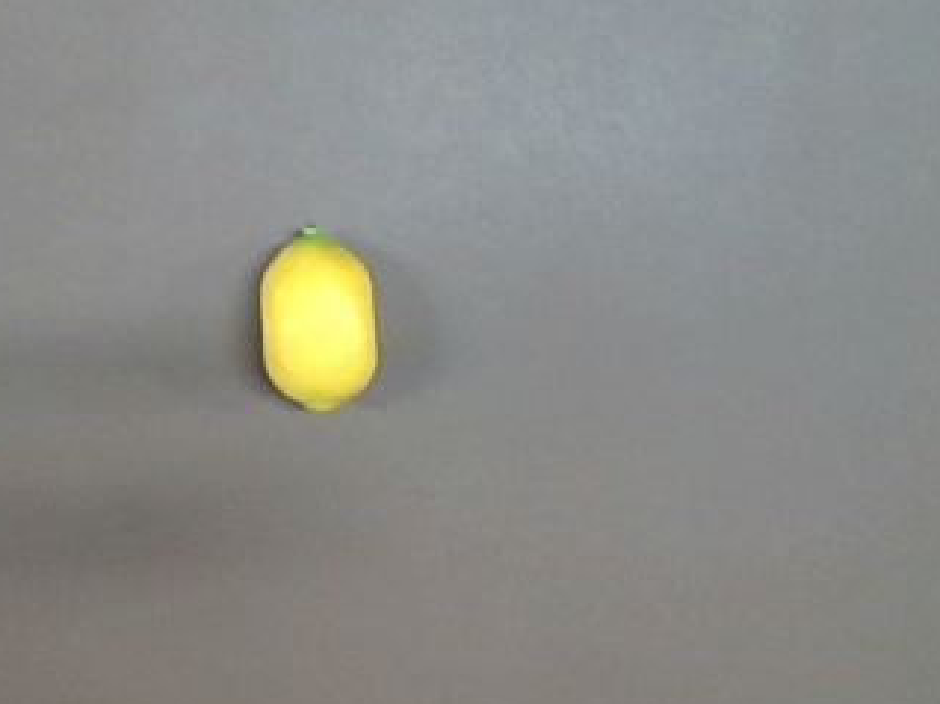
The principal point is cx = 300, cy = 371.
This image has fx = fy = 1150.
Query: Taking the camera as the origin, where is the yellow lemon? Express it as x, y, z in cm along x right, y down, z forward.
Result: (0.7, -4.1, 55.1)
